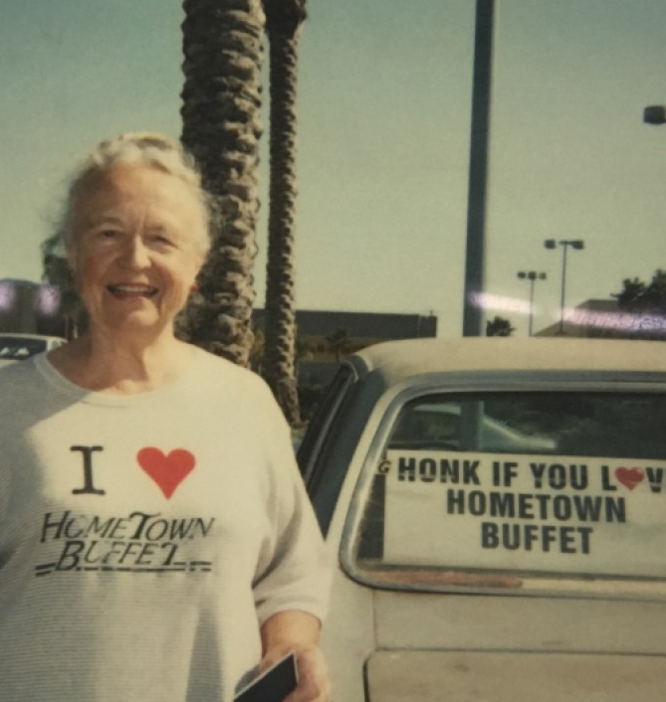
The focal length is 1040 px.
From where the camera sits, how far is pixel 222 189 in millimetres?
6346

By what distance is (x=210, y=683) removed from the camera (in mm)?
1758

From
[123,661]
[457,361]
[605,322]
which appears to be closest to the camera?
[123,661]

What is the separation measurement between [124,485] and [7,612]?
29cm

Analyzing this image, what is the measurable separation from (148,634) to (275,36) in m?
12.6

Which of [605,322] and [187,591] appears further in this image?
[605,322]

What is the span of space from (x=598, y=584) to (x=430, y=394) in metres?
0.60

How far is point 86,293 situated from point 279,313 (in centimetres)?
1251

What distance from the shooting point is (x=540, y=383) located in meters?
2.63

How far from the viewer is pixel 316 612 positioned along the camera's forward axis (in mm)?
1954

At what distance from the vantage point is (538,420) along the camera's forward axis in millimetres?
2815

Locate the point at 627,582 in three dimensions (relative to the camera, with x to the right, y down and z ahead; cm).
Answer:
(68, 53, 241)

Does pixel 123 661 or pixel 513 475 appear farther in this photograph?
pixel 513 475

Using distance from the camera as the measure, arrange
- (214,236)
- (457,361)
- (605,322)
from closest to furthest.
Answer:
(214,236)
(457,361)
(605,322)

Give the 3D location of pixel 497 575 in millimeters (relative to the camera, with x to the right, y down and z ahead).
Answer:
(379, 519, 2402)

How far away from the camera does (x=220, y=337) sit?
632 centimetres

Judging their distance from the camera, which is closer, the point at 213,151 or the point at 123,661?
the point at 123,661

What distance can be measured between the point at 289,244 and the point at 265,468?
40.8 feet

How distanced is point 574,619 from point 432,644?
350 millimetres

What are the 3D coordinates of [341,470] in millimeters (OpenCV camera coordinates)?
(21, 289, 2500)

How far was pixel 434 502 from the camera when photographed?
2481mm

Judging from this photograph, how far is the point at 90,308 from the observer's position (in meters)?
1.95

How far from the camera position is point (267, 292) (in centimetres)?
1456
